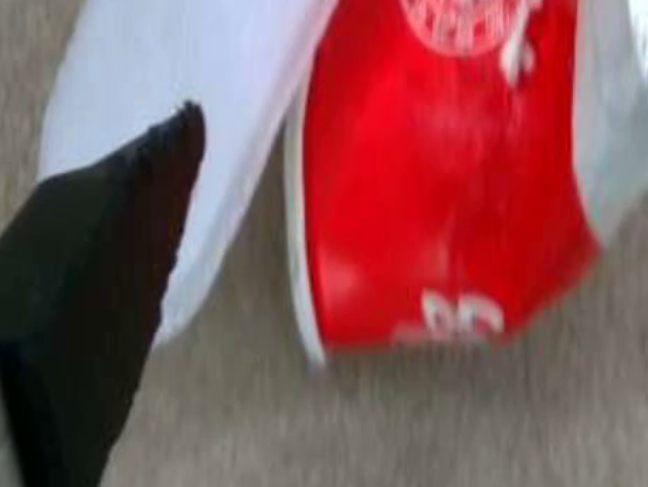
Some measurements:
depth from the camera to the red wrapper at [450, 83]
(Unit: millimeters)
162
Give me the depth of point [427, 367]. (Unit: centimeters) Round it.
20
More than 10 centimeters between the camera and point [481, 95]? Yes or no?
Yes
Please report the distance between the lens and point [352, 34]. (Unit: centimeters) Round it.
17
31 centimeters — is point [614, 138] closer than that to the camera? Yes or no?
Yes
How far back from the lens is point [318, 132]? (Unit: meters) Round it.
0.18
